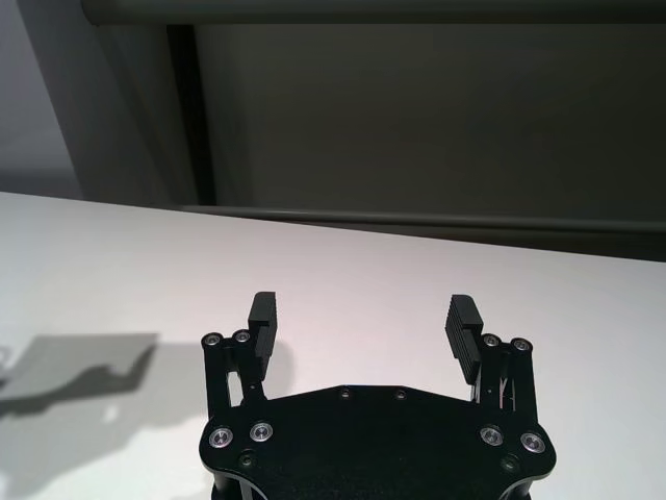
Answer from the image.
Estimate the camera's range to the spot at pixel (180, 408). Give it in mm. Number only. 260
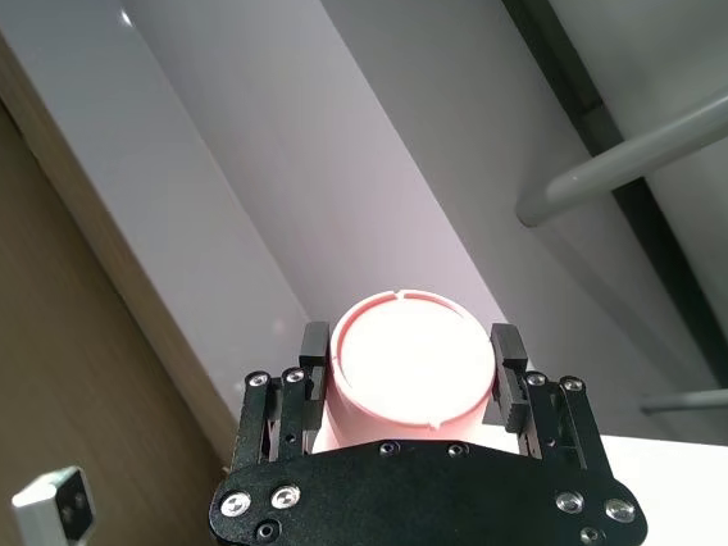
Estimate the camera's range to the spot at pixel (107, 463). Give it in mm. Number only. 916
